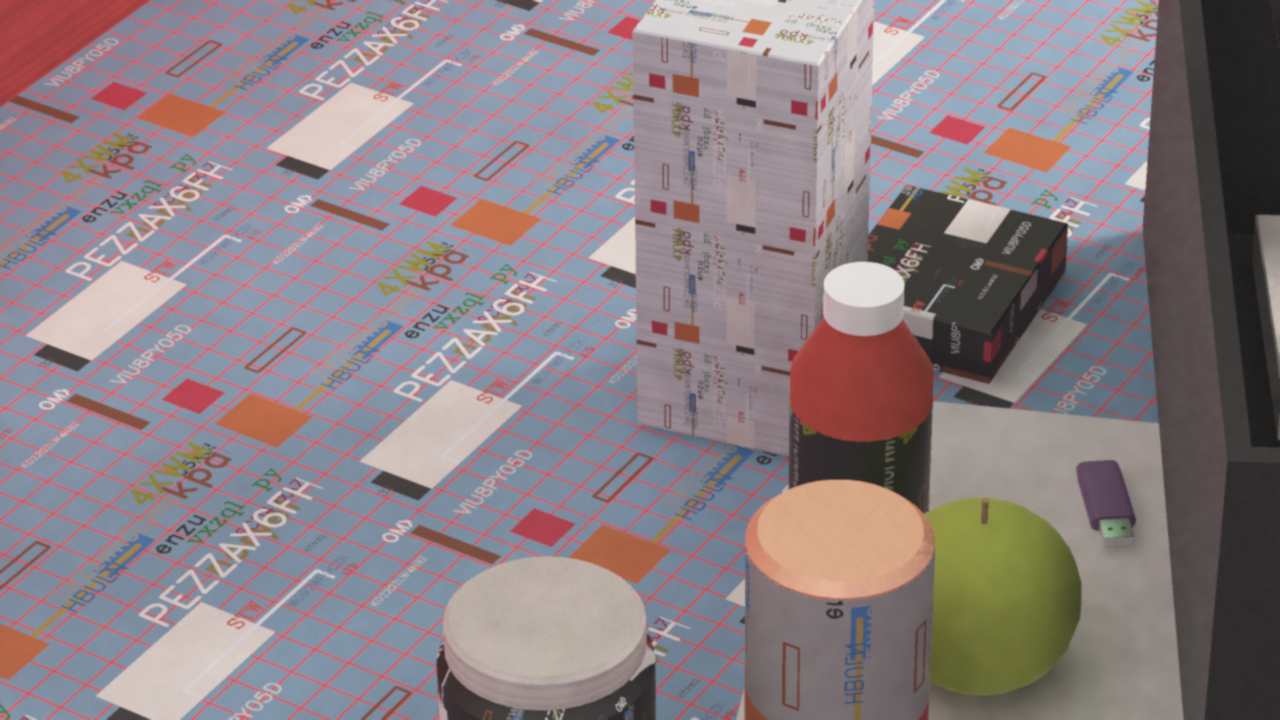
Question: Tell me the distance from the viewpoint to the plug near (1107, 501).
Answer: 1.64 m

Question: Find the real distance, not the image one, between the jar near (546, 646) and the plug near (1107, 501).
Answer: 0.31 m

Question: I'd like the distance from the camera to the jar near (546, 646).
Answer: 1.42 m

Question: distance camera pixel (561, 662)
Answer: 1.41 m

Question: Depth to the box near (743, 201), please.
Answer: 1.61 m

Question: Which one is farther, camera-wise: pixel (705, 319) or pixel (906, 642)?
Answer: pixel (705, 319)

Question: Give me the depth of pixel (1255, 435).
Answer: 1.68 m

